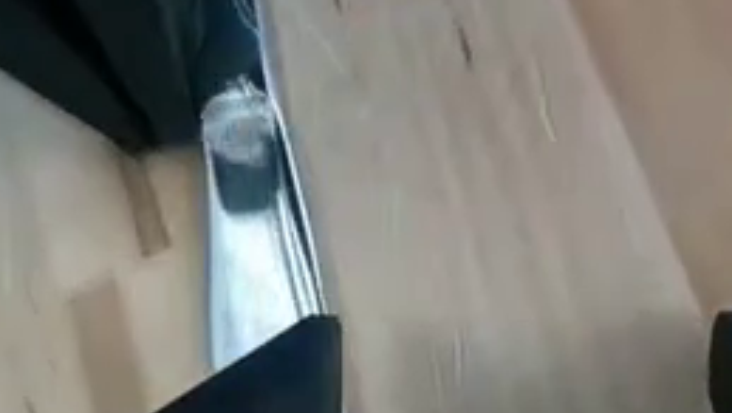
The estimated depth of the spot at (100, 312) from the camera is 14.2 cm.
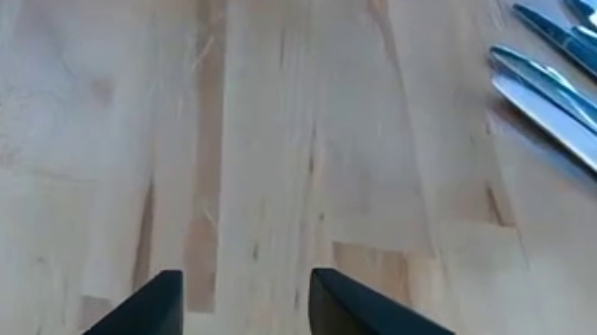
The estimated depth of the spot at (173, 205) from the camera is 19.3 cm.
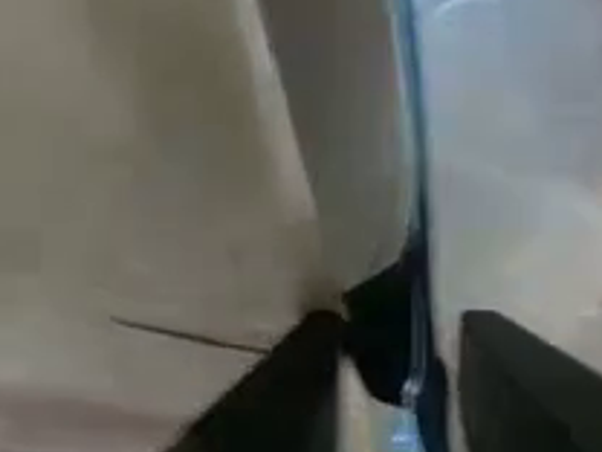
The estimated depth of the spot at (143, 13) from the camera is 6.4 cm.
